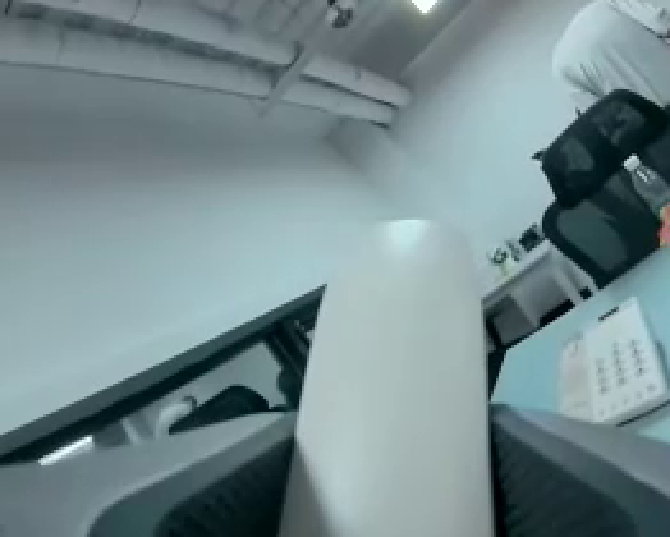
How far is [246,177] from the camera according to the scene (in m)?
2.468

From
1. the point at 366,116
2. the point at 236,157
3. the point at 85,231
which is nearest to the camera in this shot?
the point at 85,231

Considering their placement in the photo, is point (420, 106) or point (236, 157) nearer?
point (236, 157)

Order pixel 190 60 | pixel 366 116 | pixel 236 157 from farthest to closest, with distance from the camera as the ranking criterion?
pixel 366 116
pixel 236 157
pixel 190 60

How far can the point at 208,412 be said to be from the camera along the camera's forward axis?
50.39 inches

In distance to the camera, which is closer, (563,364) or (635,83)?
(563,364)

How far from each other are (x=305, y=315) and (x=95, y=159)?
1445mm

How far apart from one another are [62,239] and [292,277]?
3.751 feet

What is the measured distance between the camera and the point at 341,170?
3437 mm

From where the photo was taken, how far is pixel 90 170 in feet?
5.568

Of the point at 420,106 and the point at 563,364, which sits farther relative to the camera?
the point at 420,106

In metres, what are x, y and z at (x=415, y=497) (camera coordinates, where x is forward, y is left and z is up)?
(0.086, -0.018, -0.055)

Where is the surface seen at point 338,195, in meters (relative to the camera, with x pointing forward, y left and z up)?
(3.091, -0.024, 0.586)

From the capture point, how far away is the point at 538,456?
77mm

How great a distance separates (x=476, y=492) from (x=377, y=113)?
3530mm

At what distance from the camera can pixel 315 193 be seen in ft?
9.470

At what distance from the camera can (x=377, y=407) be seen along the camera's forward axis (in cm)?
10.0

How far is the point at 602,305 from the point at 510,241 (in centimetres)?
160.5

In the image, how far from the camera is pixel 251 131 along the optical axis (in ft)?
9.292

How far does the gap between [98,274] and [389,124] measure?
112.49 inches

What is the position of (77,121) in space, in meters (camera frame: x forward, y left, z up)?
(1.781, 1.355, 0.713)

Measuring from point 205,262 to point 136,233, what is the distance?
0.340 meters

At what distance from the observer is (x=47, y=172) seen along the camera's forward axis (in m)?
1.521
